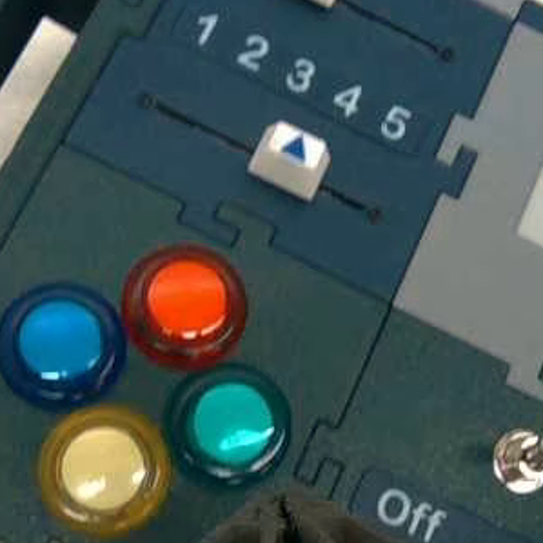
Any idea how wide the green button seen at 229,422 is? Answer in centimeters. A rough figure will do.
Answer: Approximately 3 cm.
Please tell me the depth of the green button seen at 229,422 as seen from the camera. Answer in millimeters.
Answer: Its depth is about 193 mm.
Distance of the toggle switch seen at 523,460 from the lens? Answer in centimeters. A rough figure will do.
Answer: The depth is 20 cm.
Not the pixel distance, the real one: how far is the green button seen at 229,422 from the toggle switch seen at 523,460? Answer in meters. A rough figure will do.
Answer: I get 0.08 m.
